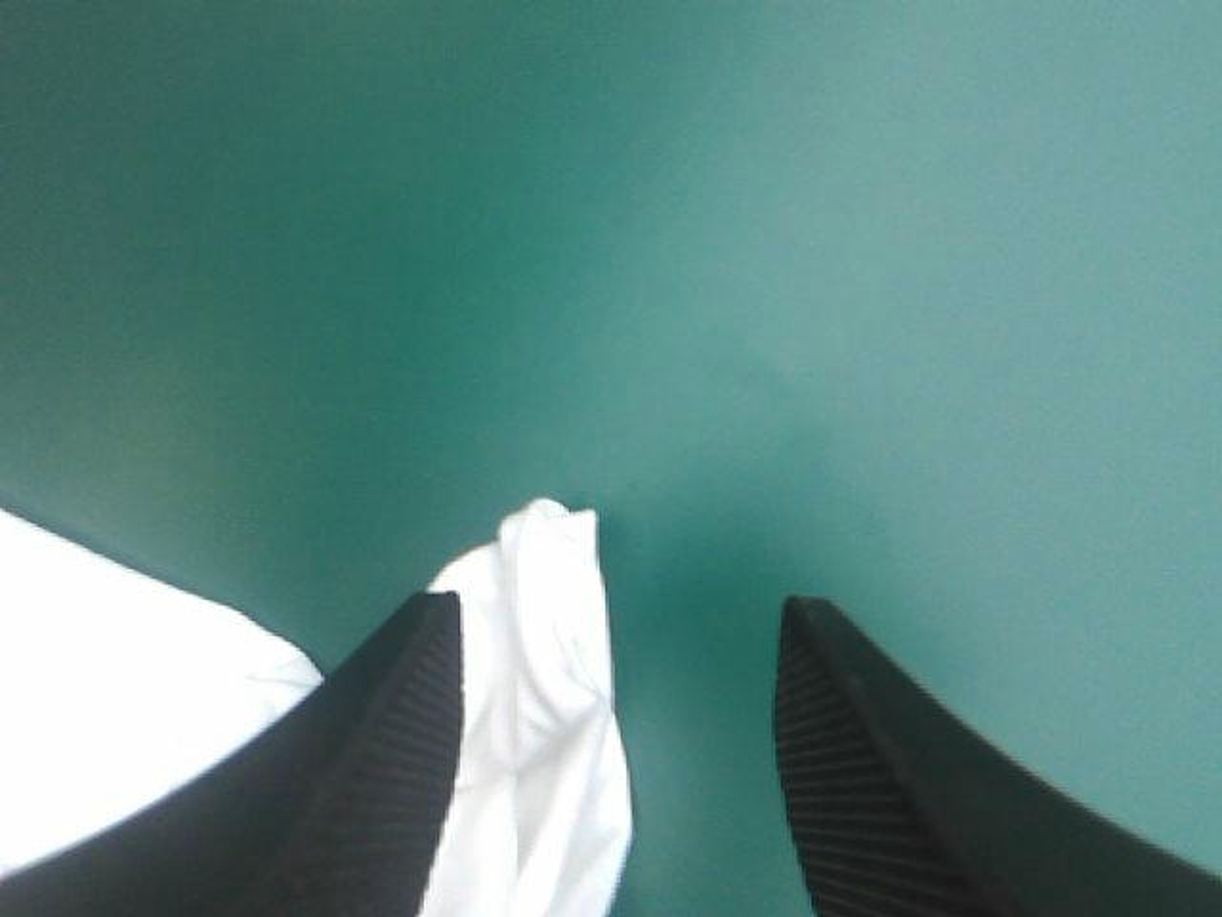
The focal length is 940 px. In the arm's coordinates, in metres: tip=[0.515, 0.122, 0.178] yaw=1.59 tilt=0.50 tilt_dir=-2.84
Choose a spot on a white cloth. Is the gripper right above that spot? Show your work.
White cloth: pixel (537, 831)
Spot straight below the gripper: (675, 601)
Gap right in the picture ≈ -0.029 m
Gap up in the picture ≈ -0.048 m
Picture right, in the arm's axes = (cos(yaw), sin(yaw)) = (cos(1.59), sin(1.59)) = (-0.019, 1.000)
Picture up, in the arm's axes = (-sin(yaw), cos(yaw)) = (-1.000, -0.019)
Move = gap right · picture right + gap up · picture up = -0.029 · (-0.019, 1.000) + (-0.048) · (-1.000, -0.019) = (0.049, -0.028) m
New position = tip + move = (0.515, 0.122) + (0.049, -0.028) = (0.564, 0.094) m
Distance to move = √(0.049² + (-0.028)²) = 0.056 m
Lined up (within 0.02 m)? 0.056 ≥ 0.02, so no
